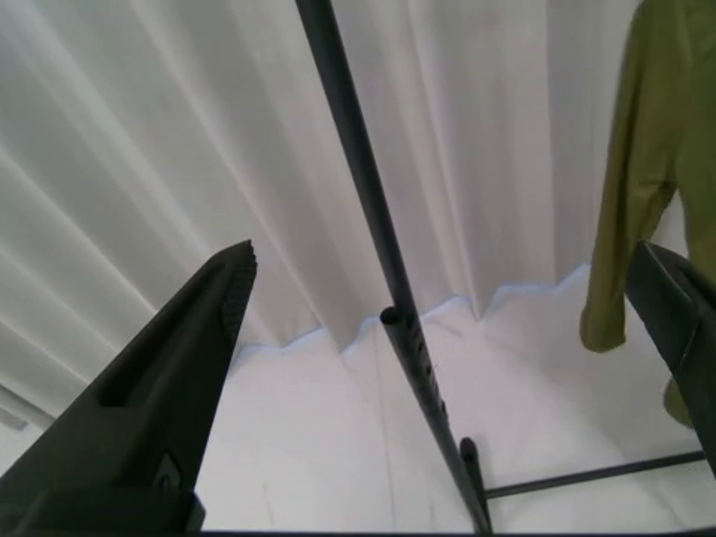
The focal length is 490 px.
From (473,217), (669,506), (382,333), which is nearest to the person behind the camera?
(669,506)

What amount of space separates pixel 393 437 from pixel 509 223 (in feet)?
1.98

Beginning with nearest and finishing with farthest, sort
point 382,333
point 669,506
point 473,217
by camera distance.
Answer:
point 669,506, point 473,217, point 382,333

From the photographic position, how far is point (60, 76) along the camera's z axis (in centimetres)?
88.7

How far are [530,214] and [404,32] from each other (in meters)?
0.54

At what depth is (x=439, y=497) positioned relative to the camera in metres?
1.03

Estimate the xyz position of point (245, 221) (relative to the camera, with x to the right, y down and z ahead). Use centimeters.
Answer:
(-25.5, -10.7, 112.9)

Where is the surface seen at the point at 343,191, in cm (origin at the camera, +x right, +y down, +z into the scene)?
(-3.1, -17.4, 110.6)

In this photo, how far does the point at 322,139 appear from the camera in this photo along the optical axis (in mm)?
1015

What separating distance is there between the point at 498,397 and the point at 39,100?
1.13 metres

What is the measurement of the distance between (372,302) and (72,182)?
76.1 centimetres

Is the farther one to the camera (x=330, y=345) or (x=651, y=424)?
(x=330, y=345)

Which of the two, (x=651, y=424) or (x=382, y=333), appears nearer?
(x=651, y=424)

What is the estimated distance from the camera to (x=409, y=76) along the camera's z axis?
92.2 centimetres

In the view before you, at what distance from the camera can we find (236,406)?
135.9 centimetres

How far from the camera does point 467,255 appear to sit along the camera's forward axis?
1205 millimetres

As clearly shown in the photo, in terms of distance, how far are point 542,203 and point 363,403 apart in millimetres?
673

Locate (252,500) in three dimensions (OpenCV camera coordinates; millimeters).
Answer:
(-247, 548, 1156)

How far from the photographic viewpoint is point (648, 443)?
0.97 m

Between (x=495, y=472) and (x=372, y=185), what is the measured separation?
901 millimetres

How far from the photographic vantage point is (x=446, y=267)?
4.261ft

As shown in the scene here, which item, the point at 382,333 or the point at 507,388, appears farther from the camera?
the point at 382,333

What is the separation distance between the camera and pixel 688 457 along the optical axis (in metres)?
0.92
